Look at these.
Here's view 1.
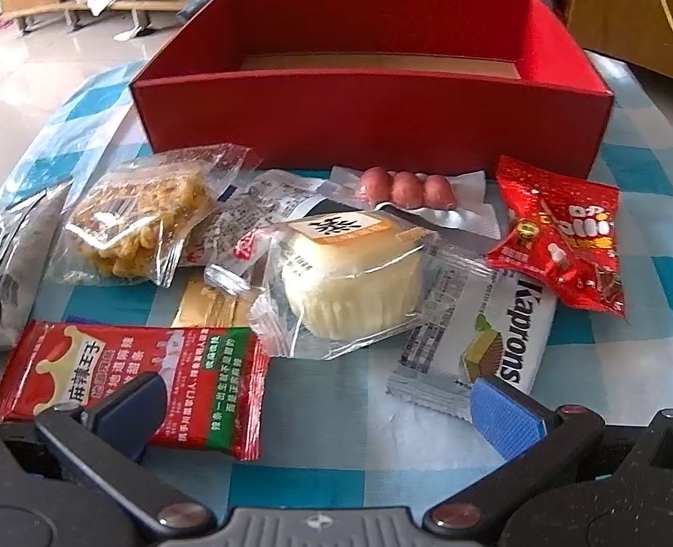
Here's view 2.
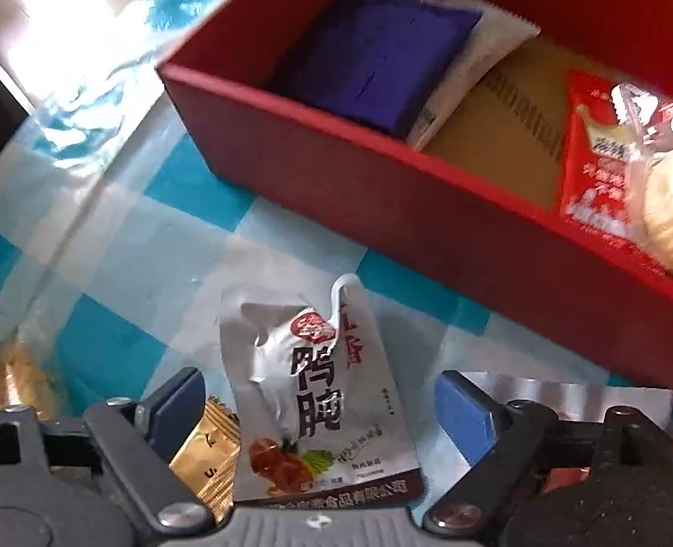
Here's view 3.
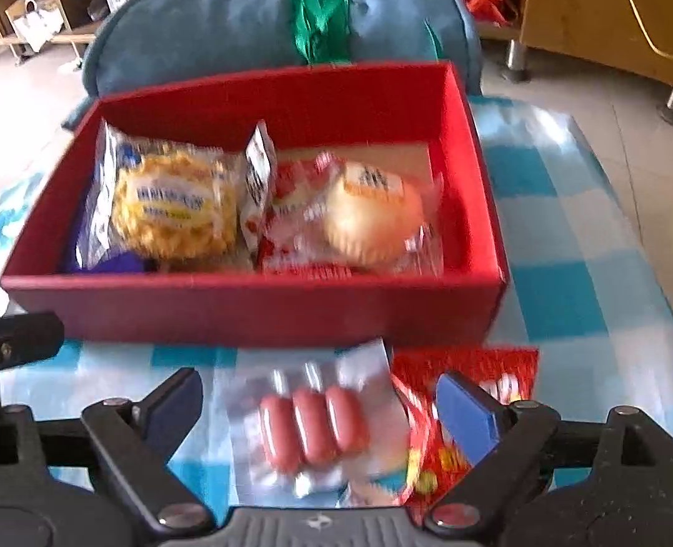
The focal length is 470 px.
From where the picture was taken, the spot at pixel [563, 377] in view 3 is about 23.4 centimeters away.
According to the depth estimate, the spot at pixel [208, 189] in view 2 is 20.4 centimeters from the camera.
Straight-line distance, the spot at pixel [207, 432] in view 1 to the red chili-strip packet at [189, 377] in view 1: 2.6 centimeters.
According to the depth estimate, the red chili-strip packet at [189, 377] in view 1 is 18.1 centimeters from the camera.
